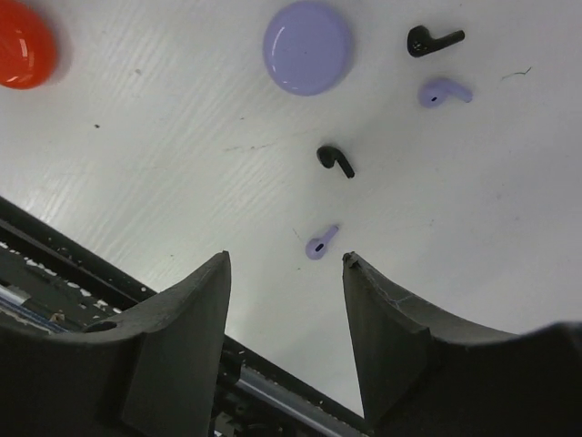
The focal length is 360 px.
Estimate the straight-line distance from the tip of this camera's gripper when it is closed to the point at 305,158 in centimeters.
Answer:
11.3

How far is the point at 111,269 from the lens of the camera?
30.7 centimetres

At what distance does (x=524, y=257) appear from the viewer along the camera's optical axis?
280 millimetres

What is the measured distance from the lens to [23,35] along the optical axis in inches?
7.74

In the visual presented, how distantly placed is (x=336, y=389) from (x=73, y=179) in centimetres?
31.6

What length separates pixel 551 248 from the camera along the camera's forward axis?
0.275 m

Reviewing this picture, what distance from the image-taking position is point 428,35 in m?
0.199

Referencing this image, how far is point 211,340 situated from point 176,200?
0.175 m

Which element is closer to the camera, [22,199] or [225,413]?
[22,199]

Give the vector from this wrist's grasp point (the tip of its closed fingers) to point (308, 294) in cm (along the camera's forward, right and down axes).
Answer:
(15.8, 1.7, 4.8)

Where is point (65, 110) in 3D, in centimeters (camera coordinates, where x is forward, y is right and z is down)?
(23.4, -15.0, -7.3)

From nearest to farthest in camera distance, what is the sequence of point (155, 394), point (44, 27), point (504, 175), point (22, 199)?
point (155, 394)
point (44, 27)
point (504, 175)
point (22, 199)

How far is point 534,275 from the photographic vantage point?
28.8 cm

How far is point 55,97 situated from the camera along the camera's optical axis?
0.754 ft

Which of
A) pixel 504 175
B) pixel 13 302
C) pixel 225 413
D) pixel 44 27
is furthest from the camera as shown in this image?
pixel 225 413

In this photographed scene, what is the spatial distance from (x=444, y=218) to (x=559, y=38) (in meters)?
0.127

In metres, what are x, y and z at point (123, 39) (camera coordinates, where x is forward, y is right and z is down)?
(0.211, -0.101, -0.108)

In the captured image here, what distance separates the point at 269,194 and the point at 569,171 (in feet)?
0.688

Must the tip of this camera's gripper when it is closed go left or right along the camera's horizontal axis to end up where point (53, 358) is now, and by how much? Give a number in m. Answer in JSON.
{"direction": "left", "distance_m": 0.026}

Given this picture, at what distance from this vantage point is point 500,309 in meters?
0.307

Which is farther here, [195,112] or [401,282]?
[401,282]

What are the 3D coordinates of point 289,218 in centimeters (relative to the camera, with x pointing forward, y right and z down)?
(27.0, -0.1, -0.1)

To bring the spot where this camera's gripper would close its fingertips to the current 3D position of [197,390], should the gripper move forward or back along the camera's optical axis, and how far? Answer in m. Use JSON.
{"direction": "back", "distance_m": 0.056}

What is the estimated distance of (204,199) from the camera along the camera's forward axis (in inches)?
10.42

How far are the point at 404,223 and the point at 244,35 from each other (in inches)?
6.68

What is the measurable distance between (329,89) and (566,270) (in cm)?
24.3

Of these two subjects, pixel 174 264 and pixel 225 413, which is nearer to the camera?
pixel 174 264
